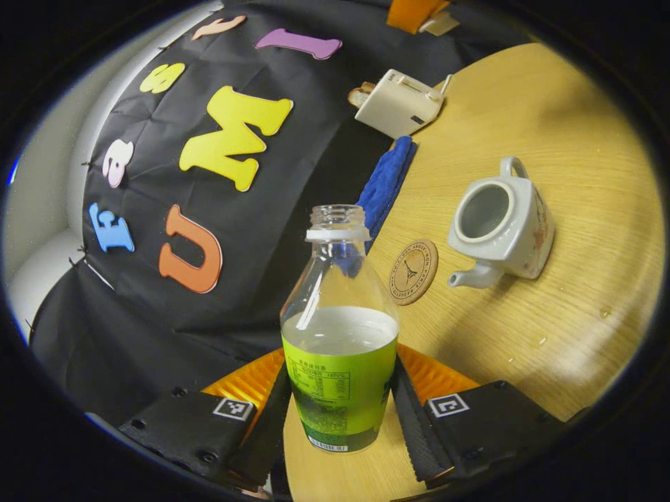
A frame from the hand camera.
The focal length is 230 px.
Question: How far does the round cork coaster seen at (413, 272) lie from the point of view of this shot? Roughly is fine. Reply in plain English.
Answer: About 9 inches from the camera.

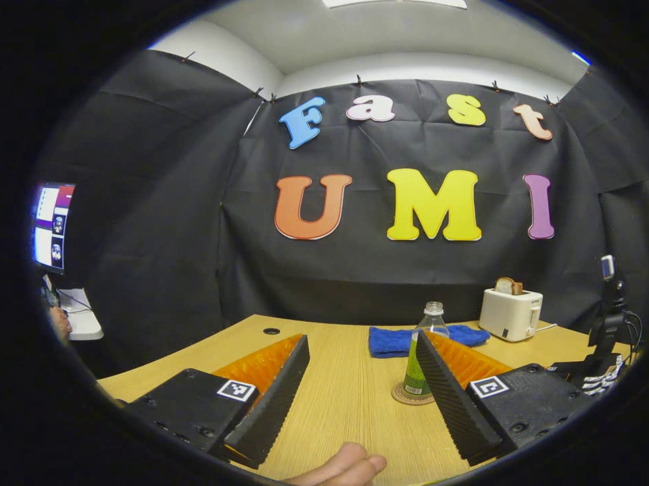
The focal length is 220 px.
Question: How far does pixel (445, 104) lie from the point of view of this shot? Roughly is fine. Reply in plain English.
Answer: About 25 inches from the camera.

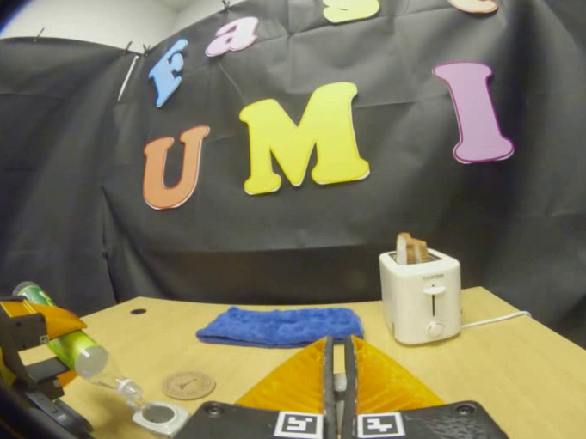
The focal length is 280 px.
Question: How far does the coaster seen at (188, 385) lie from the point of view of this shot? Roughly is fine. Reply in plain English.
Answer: About 13 inches from the camera.

